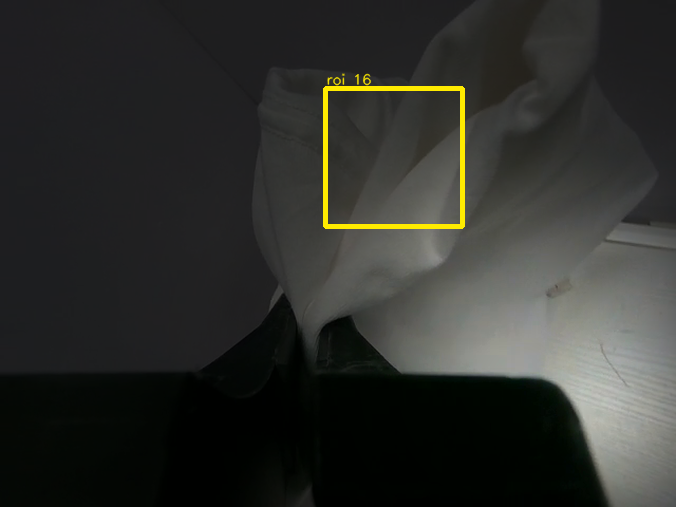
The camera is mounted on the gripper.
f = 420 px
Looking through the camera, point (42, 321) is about 34 centimeters away.
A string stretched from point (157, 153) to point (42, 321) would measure 18 centimeters.
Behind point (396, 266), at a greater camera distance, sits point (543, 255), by 7 centimeters.
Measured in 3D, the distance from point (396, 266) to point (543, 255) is 11 centimeters.
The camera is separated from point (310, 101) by 13 centimeters.
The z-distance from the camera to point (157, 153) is 39 centimeters.
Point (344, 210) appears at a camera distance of 15 centimeters.
